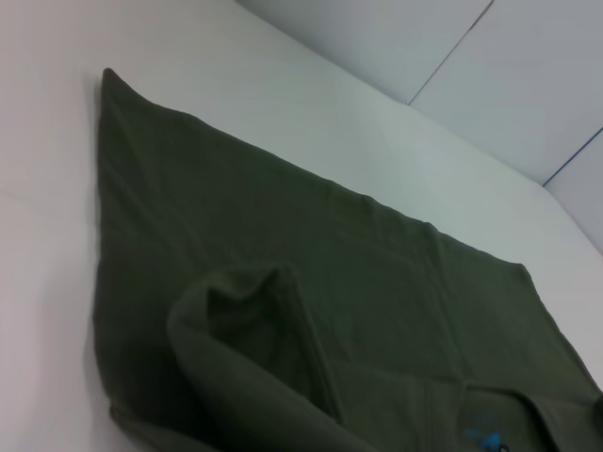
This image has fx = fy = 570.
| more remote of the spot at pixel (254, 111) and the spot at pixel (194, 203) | spot at pixel (254, 111) |
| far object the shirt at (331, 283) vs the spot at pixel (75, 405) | shirt at (331, 283) |
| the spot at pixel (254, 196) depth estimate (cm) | 43.6 |
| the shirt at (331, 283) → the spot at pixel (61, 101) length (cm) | 22.1 |
